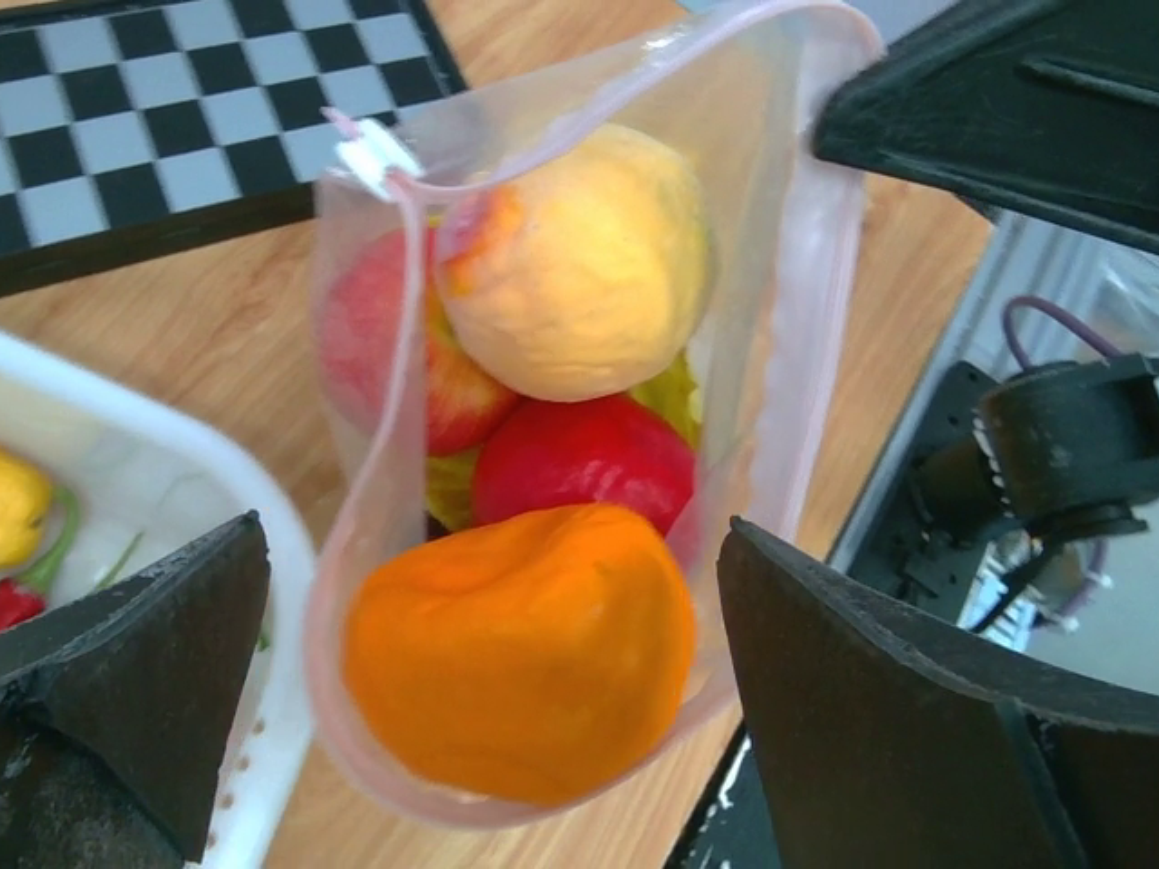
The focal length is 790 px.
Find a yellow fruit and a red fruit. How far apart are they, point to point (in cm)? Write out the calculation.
Yellow fruit: at (574, 252), depth ≈ 18.1 cm
Red fruit: at (585, 451), depth ≈ 24.0 cm
Offset in the image plane ≈ 4.8 cm
Depth offset = 24.0 - 18.1 = 5.9 cm
Total distance = sqrt(offset in the image plane^2 + depth offset^2) = sqrt(4.8^2 + 5.9^2) = 7.6 cm
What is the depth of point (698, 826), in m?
0.41
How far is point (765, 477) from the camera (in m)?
0.17
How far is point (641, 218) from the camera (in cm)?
18.3
